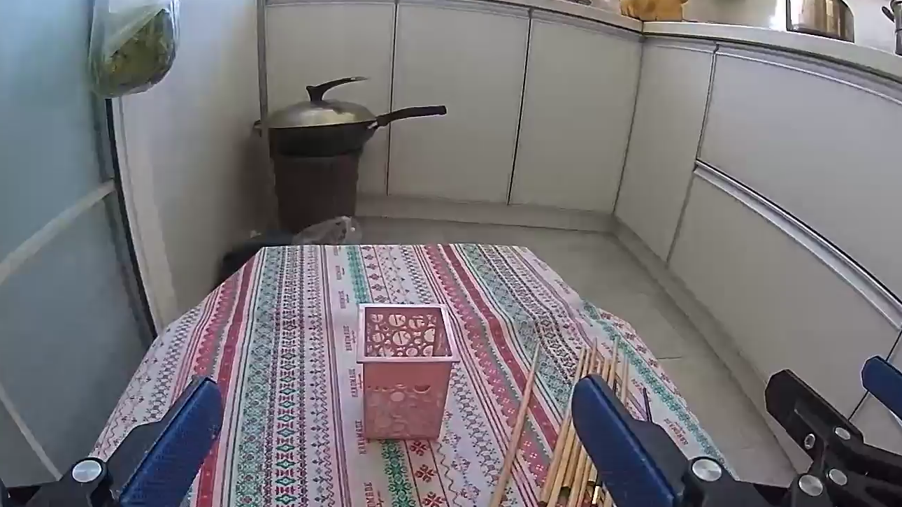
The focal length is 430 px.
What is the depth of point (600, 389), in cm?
9.9
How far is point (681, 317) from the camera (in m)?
1.017
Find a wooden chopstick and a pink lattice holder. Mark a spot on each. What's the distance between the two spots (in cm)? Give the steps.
Wooden chopstick: at (522, 415), depth ≈ 38.9 cm
Pink lattice holder: at (405, 345), depth ≈ 39.8 cm
Offset in the image plane ≈ 13.4 cm
Depth offset = 39.8 - 38.9 = 0.9 cm
Distance = √(offset in the image plane² + depth offset²) = √(13.4² + 0.9²) = 13.4 cm
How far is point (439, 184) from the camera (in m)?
1.394
